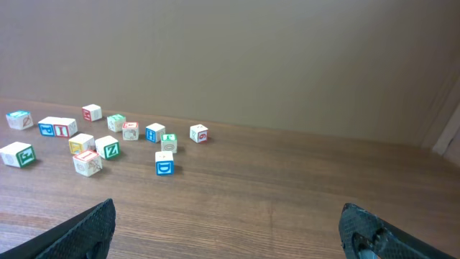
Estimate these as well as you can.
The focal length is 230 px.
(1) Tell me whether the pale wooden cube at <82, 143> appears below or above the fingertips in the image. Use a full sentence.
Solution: The pale wooden cube at <82, 143> appears above the fingertips in the image.
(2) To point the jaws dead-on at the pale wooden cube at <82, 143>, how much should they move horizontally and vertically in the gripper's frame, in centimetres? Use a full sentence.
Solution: The sideways and vertical offset from the gripper's axis to the pale wooden cube at <82, 143> is 26.3 cm left and 12.5 cm down.
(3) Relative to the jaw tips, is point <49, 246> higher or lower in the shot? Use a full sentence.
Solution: Point <49, 246> is lower in the shot.
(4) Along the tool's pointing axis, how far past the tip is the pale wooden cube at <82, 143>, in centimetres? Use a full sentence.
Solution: Depth-wise, along the approach, the pale wooden cube at <82, 143> lies in front of the fingers by 29.2 cm.
